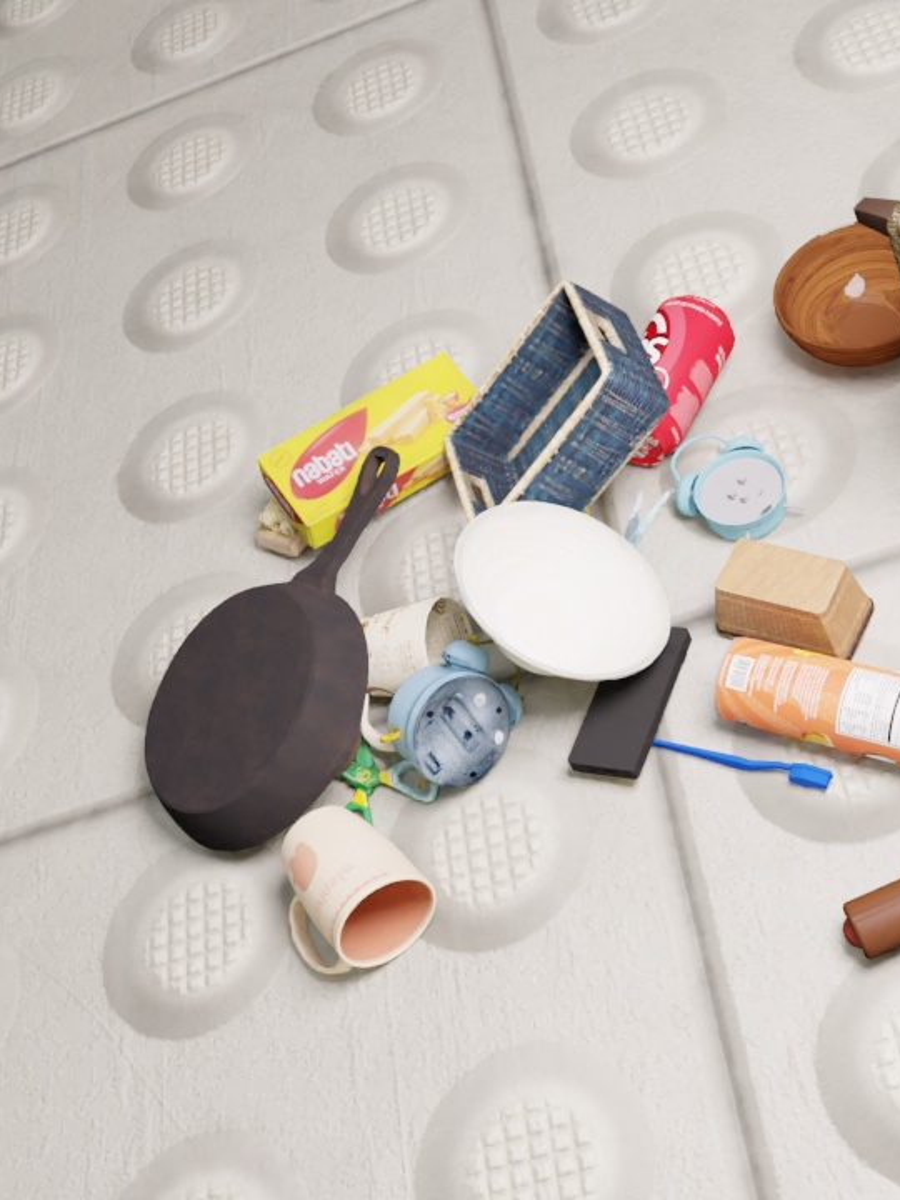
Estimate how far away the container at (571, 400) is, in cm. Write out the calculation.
Edges: (623, 311), (472, 516)
Physical size ≈ 20.9 cm
Apparent size = √((623 - 472)² + (516 - 311)²) = 255 px
Focal length ≈ 1530 px
Depth = focal length × physical size / apparent size = 1530 × 20.9 / 255 = 125.4 cm
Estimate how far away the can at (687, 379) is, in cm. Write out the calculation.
Edges: (713, 302), (628, 462)
Physical size ≈ 15.4 cm
Apparent size = √((713 - 628)² + (462 - 302)²) = 181 px
Depth = focal length × physical size / apparent size = 1530 × 15.4 / 181 = 130.2 cm
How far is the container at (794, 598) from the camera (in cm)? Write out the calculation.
Edges: (715, 582), (872, 614)
Physical size ≈ 12.0 cm
Apparent size = √((872 - 715)² + (614 - 582)²) = 160 px
Depth = focal length × physical size / apparent size = 1530 × 12.0 / 160 = 114.8 cm
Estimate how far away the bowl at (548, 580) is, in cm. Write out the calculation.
Edges: (455, 590), (665, 590)
Physical size ≈ 16.1 cm
Apparent size = 665 - 455 = 210 px
Depth = focal length × physical size / apparent size = 1530 × 16.1 / 210 = 117.3 cm
